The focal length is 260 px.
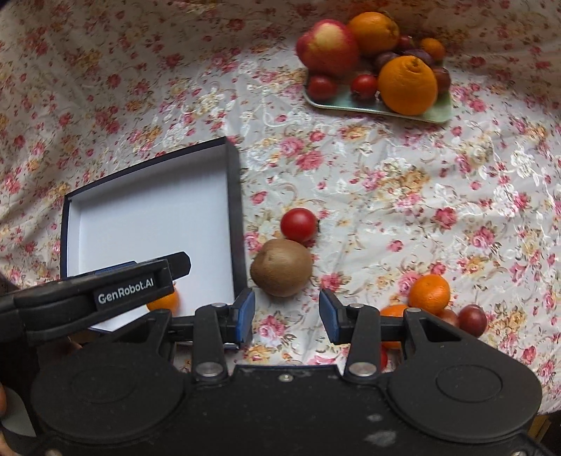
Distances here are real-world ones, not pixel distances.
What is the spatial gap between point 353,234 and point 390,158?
9.1 centimetres

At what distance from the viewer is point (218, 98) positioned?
327 millimetres

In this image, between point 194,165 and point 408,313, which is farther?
point 194,165

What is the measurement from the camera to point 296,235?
243 millimetres

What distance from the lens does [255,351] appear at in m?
0.24

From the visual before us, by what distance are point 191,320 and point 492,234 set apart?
28.6 cm

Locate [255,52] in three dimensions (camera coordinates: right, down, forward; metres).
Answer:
(-0.050, -0.273, 0.331)

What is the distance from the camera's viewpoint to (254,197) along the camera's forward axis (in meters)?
0.28

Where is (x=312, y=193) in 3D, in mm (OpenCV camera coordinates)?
(25, -38, 270)

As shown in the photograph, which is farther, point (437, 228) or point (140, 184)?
point (140, 184)

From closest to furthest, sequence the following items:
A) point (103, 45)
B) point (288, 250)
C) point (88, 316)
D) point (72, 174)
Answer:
point (88, 316) < point (288, 250) < point (103, 45) < point (72, 174)

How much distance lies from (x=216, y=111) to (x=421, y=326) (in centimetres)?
34.3

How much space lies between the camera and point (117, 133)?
369mm

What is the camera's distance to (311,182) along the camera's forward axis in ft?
0.90

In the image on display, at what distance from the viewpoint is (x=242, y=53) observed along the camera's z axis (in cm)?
33.6

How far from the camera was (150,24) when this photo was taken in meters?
0.27

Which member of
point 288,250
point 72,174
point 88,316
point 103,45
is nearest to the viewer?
point 88,316

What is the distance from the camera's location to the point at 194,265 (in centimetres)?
28.1

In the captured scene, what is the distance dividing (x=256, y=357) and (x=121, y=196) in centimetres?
28.9

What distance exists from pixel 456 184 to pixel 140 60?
1.585 feet

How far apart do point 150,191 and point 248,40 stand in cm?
27.3

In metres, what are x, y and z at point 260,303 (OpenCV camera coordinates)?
(-0.028, 0.075, 0.261)
